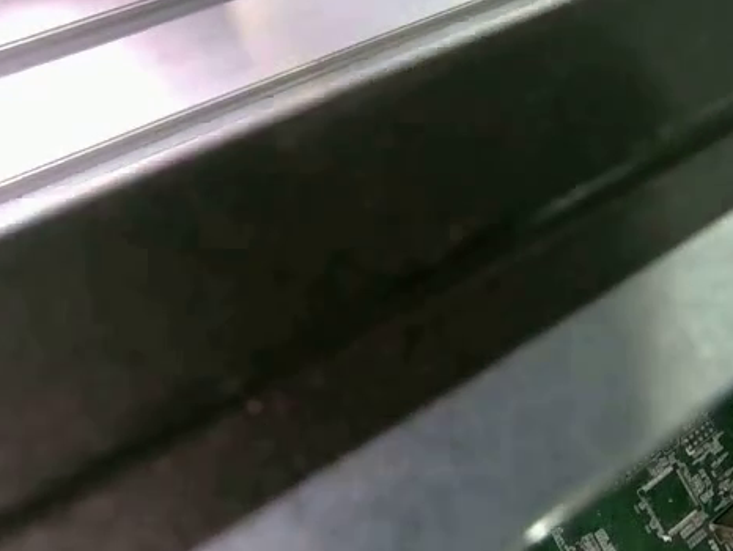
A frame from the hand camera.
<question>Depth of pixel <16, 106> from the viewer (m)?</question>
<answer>It's 0.184 metres away.</answer>
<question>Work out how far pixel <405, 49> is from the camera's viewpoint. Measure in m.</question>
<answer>It's roughly 0.212 metres from the lens.</answer>
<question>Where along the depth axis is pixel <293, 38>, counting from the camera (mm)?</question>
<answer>206 millimetres from the camera.</answer>
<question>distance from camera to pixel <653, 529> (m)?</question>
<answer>Maybe 0.182 metres.</answer>
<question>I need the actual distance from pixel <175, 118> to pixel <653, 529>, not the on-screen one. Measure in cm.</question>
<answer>I'd say 19.0 centimetres.</answer>
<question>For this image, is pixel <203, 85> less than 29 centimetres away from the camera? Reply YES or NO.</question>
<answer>YES</answer>
